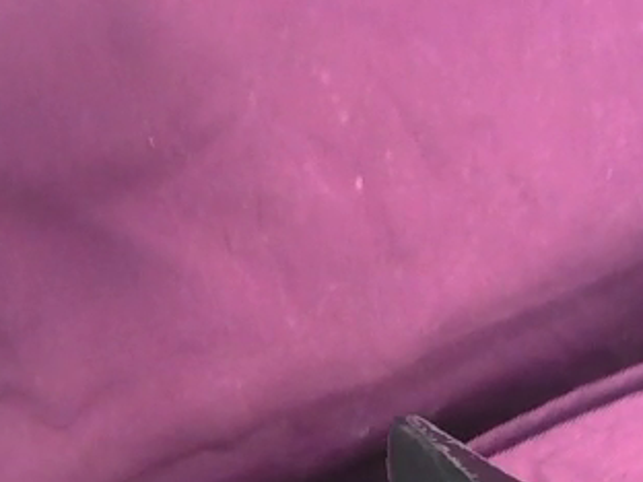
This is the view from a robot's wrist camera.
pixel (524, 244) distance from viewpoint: 9.2 inches
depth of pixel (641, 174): 9.5 inches
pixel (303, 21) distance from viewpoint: 7.4 inches
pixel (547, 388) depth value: 10.0 inches
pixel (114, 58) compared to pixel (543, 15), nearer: pixel (114, 58)
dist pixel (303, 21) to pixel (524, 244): 3.6 inches
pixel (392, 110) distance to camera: 8.0 inches
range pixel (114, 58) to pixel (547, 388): 6.4 inches
